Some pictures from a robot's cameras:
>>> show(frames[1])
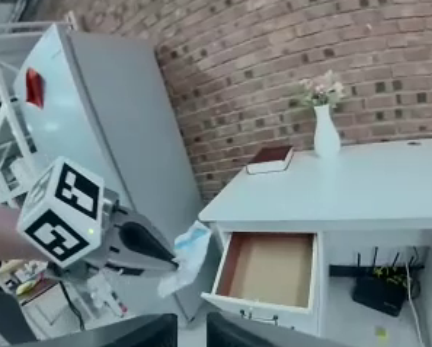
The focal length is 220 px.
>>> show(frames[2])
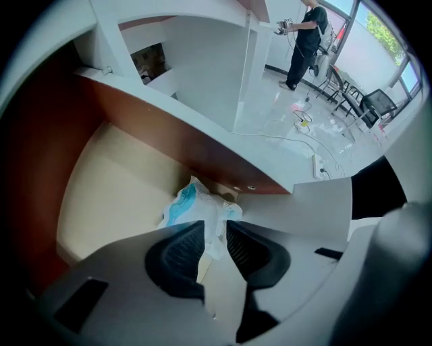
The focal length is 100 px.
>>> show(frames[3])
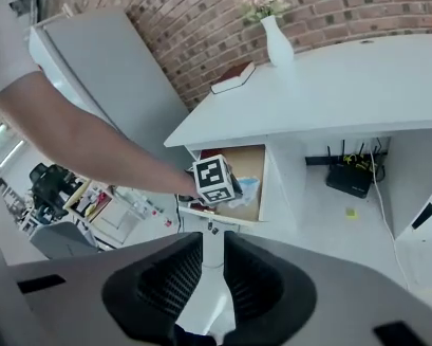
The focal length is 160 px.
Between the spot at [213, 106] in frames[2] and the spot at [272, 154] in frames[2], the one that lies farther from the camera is the spot at [272, 154] in frames[2].
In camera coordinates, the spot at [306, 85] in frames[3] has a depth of 38.6 cm.
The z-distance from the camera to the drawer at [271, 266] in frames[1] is 75.0 cm.
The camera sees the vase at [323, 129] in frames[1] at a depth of 89.0 cm.
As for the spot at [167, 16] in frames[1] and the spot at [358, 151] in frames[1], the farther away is the spot at [167, 16] in frames[1].
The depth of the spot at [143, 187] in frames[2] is 14.7 cm.
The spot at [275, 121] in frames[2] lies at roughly 89.7 cm from the camera.
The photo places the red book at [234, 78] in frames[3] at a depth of 61.4 cm.
